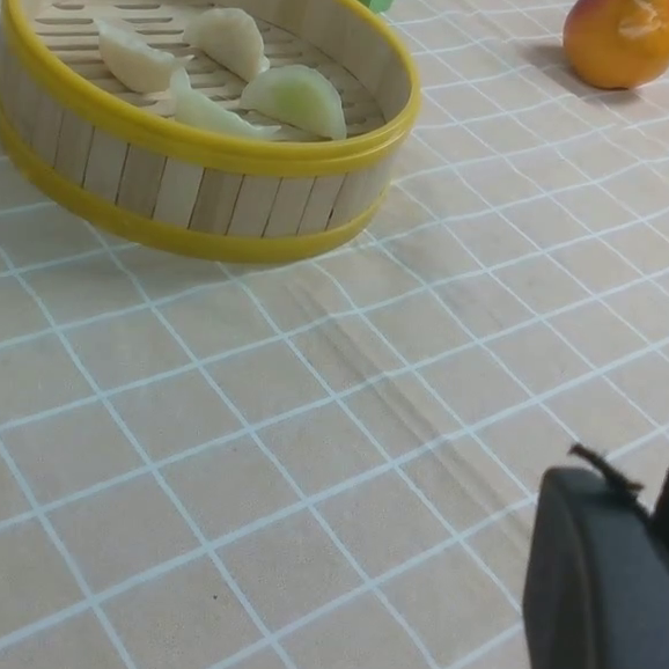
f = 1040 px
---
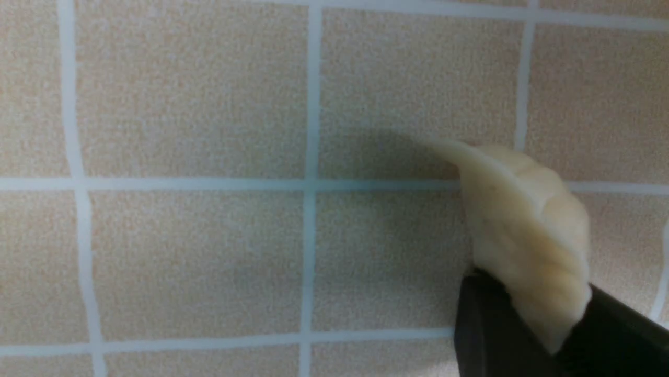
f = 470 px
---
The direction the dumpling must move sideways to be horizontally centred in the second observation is left.
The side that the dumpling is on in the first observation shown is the left.
